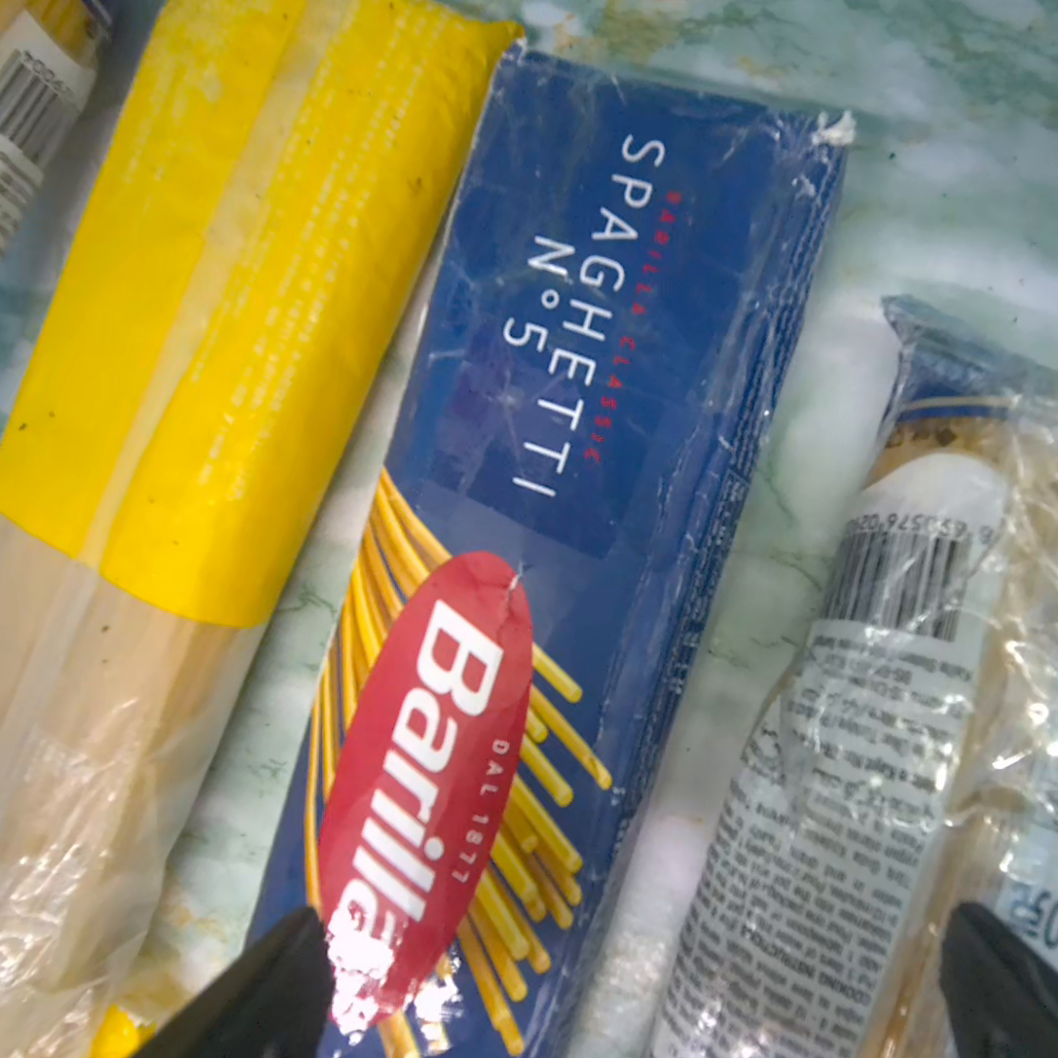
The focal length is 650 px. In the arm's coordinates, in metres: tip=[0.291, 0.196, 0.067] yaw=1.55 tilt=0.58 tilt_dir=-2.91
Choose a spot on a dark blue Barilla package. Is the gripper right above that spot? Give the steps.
Dark blue Barilla package: pixel (642, 212)
Where the gripper would land: (654, 830)
Offset right in the picture ≈ 0.002 m
Offset up in the picture ≈ 0.119 m
Picture right, in the arm's axes = (cos(yaw), sin(yaw)) = (cos(1.55), sin(1.55)) = (0.021, 1.000)
Picture up, in the arm's axes = (-sin(yaw), cos(yaw)) = (-1.000, 0.021)
Move = offset right × picture right + offset up × picture up = 0.002 × (0.021, 1.000) + 0.119 × (-1.000, 0.021) = (-0.119, 0.004) m
New position = tip + move = (0.291, 0.196) + (-0.119, 0.004) = (0.172, 0.200) m
Distance to move = √((-0.119)² + 0.004²) = 0.119 m
Lined up (within 0.02 m)? 0.119 ≥ 0.02, so no
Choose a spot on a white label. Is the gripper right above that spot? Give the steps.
White label: pixel (850, 756)
Where the gripper would land: (654, 830)
Offset right in the picture ≈ 0.038 m
Offset up in the picture ≈ 0.023 m
Picture right, in the arm's axes = (cos(yaw), sin(yaw)) = (cos(1.55), sin(1.55)) = (0.021, 1.000)
Picture up, in the arm's axes = (-sin(yaw), cos(yaw)) = (-1.000, 0.021)
Move = offset right × picture right + offset up × picture up = 0.038 × (0.021, 1.000) + 0.023 × (-1.000, 0.021) = (-0.022, 0.038) m
New position = tip + move = (0.291, 0.196) + (-0.022, 0.038) = (0.269, 0.234) m
Distance to move = √((-0.022)² + 0.038²) = 0.044 m
Lined up (within 0.02 m)? 0.044 ≥ 0.02, so no
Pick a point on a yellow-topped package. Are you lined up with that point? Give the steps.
Yellow-topped package: pixel (299, 119)
Where the gripper would land: (654, 830)
Offset right in the picture ≈ -0.078 m
Offset up in the picture ≈ 0.151 m
Picture right, in the arm's axes = (cos(yaw), sin(yaw)) = (cos(1.55), sin(1.55)) = (0.021, 1.000)
Picture up, in the arm's axes = (-sin(yaw), cos(yaw)) = (-1.000, 0.021)
Move = offset right × picture right + offset up × picture up = -0.078 × (0.021, 1.000) + 0.151 × (-1.000, 0.021) = (-0.153, -0.075) m
New position = tip + move = (0.291, 0.196) + (-0.153, -0.075) = (0.138, 0.121) m
Distance to move = √((-0.153)² + (-0.075)²) = 0.170 m
Lined up (within 0.02 m)? 0.170 ≥ 0.02, so no
